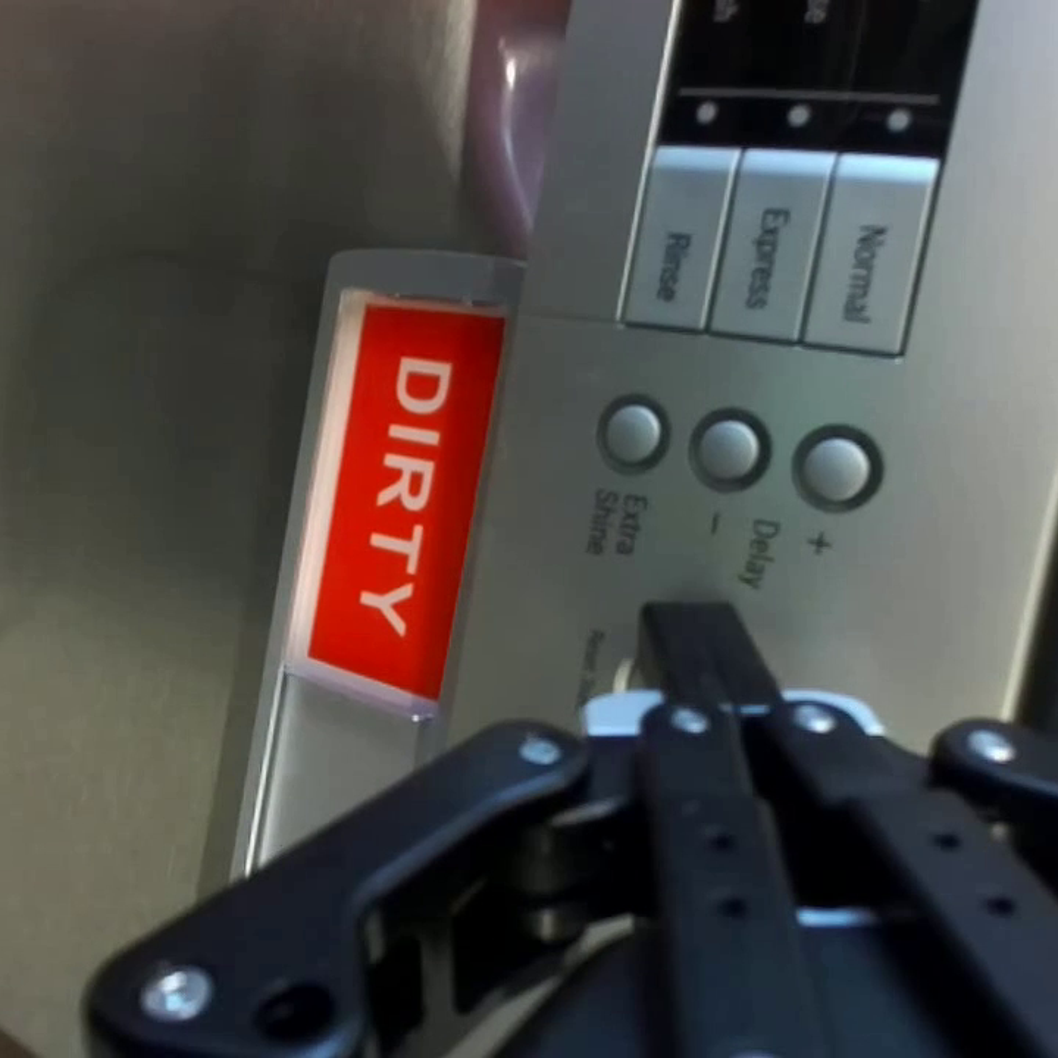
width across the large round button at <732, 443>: 1.2 centimetres
